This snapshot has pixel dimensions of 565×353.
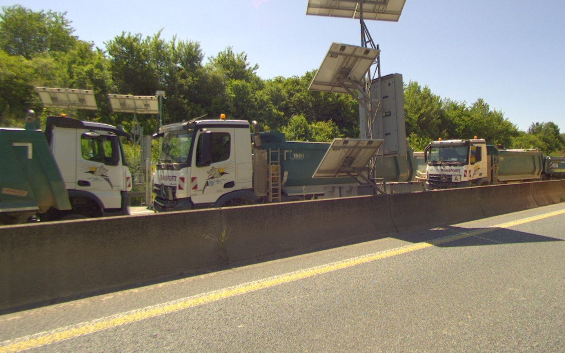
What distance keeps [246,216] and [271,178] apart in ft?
16.7

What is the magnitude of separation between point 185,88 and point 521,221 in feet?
107

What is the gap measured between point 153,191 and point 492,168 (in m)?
15.3

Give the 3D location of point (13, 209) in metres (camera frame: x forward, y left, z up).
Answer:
(7.46, 4.83, -0.56)

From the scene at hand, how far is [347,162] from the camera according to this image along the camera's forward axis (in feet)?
31.2

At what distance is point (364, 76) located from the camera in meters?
9.91

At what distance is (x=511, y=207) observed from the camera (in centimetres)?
1143

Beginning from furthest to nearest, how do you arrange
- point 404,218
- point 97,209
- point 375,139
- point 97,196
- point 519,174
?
point 519,174 > point 97,209 > point 97,196 > point 375,139 > point 404,218

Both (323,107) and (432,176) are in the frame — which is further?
(323,107)

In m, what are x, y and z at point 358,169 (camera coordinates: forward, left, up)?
(9.93, -1.98, 0.17)

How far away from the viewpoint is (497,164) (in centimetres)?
1819

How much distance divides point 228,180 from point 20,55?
3894 cm

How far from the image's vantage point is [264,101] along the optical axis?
40440 mm

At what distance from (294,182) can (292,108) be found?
104 feet

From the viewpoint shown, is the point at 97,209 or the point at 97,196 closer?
the point at 97,196

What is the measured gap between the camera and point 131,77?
35.7m

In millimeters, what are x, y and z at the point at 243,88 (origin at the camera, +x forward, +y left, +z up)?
(39568, 3930, 8625)

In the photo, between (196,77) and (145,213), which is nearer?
(145,213)

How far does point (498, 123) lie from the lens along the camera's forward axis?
214 feet

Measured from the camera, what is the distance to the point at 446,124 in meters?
59.6

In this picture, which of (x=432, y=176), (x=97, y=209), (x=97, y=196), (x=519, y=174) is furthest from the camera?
(x=519, y=174)

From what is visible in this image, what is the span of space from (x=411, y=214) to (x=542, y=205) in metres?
7.15

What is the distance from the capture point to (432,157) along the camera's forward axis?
18320 millimetres
